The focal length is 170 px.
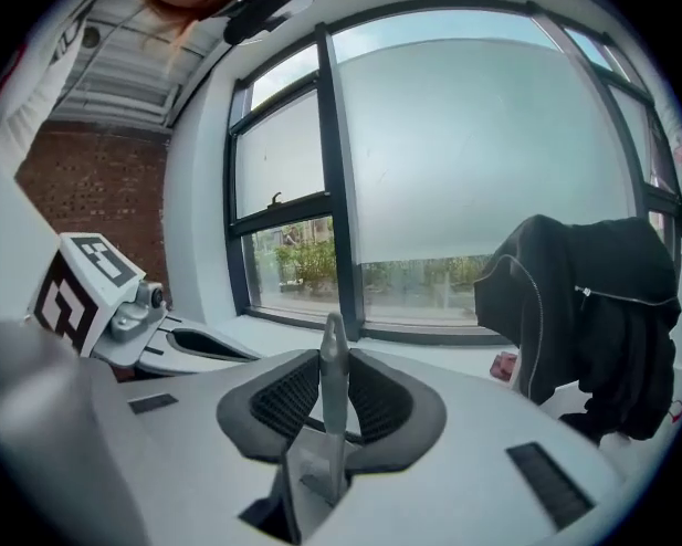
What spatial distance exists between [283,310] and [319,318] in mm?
314

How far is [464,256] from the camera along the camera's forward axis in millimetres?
613

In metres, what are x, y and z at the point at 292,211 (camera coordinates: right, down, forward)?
(-0.260, -0.327, 0.830)

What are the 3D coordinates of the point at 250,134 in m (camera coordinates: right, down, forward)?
(-0.676, -1.035, 0.910)

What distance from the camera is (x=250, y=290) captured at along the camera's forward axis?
1.198 m

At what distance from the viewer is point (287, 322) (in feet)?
3.207

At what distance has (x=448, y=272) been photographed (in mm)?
658

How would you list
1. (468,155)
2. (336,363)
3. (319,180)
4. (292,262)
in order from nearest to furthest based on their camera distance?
(336,363) → (468,155) → (319,180) → (292,262)

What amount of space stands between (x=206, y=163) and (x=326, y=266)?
45.25 inches

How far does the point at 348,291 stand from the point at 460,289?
1.642 feet

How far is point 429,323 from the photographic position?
71.6 cm

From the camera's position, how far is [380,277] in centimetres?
78.9

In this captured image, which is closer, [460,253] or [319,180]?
[460,253]

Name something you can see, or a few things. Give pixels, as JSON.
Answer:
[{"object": "thin grey handle", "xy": [332, 374]}]

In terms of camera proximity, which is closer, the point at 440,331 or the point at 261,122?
the point at 440,331

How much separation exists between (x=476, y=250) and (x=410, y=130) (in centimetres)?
60.9

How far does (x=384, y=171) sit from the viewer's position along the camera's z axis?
67.8 cm

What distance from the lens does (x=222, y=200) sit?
3.276 feet
